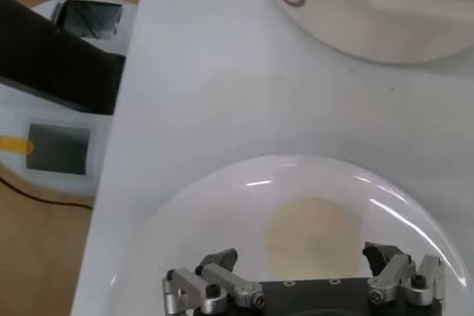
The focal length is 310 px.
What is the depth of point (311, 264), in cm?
27.9
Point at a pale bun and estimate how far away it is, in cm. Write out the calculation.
Pixel: (311, 237)
Opposite edges: (265, 240), (360, 236)
Size in the image = sqrt((360 - 265)^2 + (240 - 236)^2) = 95 px
Actual size ≈ 8.5 cm
Distance = focal length * actual size / size in the image = 310 * 8.5 / 95 = 27.7 cm
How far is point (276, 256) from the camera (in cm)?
28.0
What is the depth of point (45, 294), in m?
0.96
